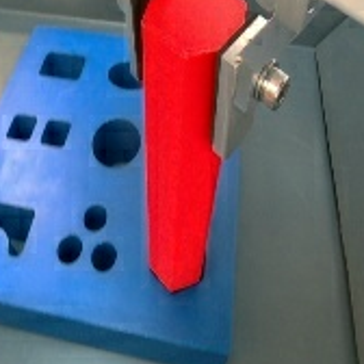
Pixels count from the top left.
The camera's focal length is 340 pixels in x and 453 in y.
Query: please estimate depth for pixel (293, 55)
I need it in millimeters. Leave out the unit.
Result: 435
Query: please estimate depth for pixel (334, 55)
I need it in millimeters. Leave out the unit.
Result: 402
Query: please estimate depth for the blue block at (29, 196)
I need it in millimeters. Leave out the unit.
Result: 271
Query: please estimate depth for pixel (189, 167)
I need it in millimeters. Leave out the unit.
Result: 135
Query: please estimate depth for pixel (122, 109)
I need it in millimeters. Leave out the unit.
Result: 315
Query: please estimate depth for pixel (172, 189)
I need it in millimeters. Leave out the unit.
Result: 143
